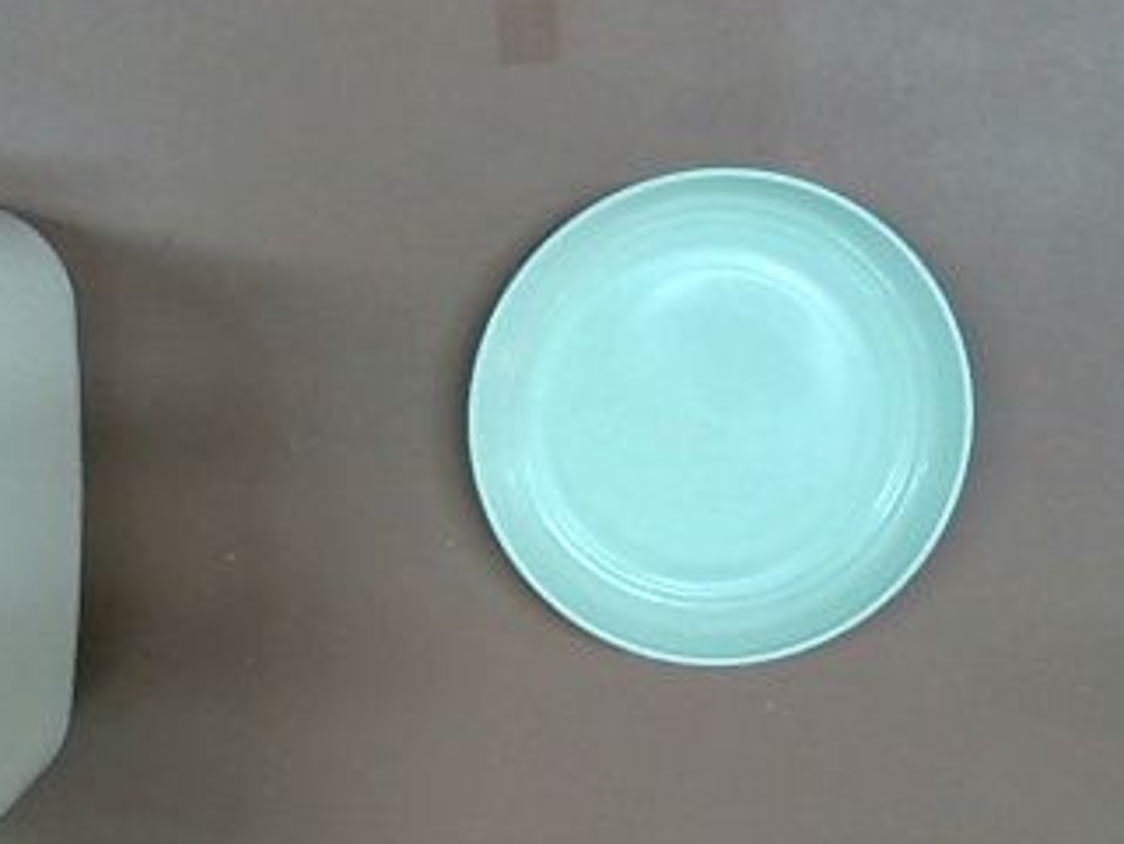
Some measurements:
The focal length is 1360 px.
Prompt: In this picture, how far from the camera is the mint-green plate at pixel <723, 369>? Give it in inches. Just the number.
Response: 21.7

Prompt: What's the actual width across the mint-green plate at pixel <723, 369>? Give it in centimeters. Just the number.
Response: 20.0

